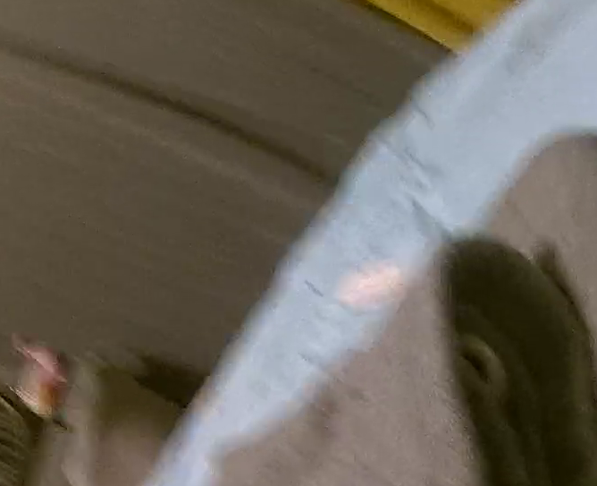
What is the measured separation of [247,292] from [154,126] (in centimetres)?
50.0

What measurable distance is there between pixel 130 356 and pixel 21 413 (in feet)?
1.70

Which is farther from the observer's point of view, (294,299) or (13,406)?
(13,406)

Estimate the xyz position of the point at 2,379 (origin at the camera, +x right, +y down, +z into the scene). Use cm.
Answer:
(-104.9, 42.1, 213.8)

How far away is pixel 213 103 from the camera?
1333mm

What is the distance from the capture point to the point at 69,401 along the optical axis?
1.90 metres

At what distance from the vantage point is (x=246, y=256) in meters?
1.59

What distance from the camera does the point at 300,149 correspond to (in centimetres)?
137.3

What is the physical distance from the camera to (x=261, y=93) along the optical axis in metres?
1.30

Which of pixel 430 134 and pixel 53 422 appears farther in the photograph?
pixel 53 422

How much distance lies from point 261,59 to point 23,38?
50.3 cm

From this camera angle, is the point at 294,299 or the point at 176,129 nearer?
the point at 294,299

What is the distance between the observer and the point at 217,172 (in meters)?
1.44

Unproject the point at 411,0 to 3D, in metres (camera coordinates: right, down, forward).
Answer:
(0.177, -0.427, 1.108)

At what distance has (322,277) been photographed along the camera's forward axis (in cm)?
61.4

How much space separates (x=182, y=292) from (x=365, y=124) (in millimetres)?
682

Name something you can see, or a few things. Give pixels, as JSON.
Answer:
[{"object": "dark lengthwise band", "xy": [529, 427]}]

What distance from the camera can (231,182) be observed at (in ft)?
4.79
